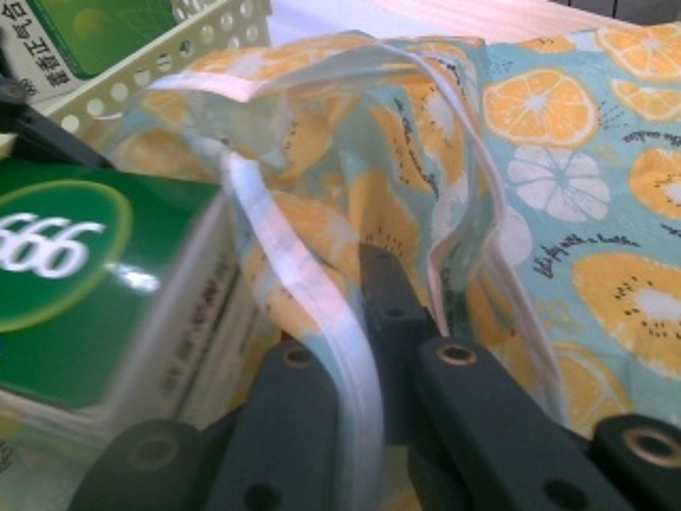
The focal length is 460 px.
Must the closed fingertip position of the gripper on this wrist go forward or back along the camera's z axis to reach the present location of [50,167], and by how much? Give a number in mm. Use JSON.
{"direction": "forward", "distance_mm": 31}

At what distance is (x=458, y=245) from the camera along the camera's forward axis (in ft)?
0.497

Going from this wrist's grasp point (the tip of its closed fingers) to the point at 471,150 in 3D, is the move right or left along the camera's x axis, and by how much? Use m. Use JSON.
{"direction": "right", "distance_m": 0.040}

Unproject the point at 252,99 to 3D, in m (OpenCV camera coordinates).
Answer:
(-0.023, -0.041, 0.121)

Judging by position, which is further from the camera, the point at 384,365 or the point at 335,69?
the point at 335,69

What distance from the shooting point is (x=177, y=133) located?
13.6 centimetres

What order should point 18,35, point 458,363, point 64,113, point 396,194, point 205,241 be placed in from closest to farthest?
point 458,363
point 205,241
point 396,194
point 64,113
point 18,35

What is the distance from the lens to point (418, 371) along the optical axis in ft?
0.236

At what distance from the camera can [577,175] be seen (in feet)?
0.762

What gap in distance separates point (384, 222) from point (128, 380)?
0.080 metres

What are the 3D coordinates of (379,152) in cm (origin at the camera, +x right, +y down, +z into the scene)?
(1.1, -3.0, 13.5)

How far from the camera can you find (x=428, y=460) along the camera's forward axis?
0.222 feet

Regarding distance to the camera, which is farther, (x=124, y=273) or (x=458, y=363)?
(x=124, y=273)

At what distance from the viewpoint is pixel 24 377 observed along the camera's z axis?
99 millimetres

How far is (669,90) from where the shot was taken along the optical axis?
0.257 m

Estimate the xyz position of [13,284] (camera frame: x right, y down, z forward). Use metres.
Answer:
(-0.085, 0.008, 0.114)

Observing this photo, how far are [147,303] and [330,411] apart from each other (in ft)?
0.221

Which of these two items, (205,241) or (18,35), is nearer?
(205,241)

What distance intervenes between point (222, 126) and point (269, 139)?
0.047ft

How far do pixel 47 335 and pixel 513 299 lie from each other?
13.5 cm

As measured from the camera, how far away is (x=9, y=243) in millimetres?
122

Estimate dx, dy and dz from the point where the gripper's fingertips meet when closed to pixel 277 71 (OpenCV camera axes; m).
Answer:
(-0.018, -0.058, 0.015)

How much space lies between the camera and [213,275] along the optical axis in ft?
0.351

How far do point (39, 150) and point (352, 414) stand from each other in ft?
0.460

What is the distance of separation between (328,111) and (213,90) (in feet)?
0.108

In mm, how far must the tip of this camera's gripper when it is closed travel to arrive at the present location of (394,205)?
36

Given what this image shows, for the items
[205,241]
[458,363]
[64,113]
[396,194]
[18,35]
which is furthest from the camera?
[18,35]
